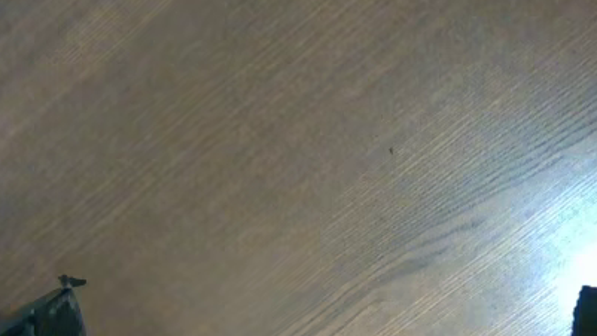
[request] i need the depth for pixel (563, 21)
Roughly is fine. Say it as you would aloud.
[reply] Thirty-five centimetres.
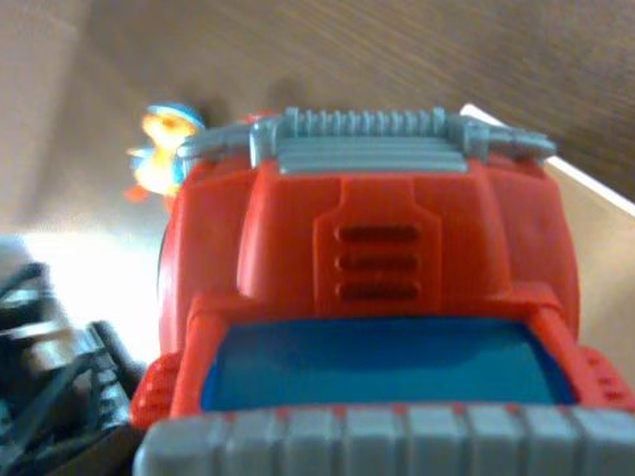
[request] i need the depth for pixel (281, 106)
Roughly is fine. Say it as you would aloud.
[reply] Forty-five centimetres.
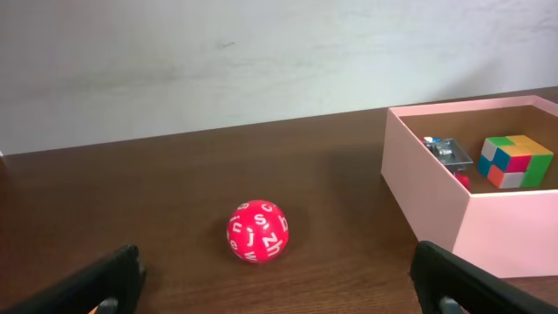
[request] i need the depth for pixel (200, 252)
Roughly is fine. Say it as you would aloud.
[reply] Thirty-two centimetres.
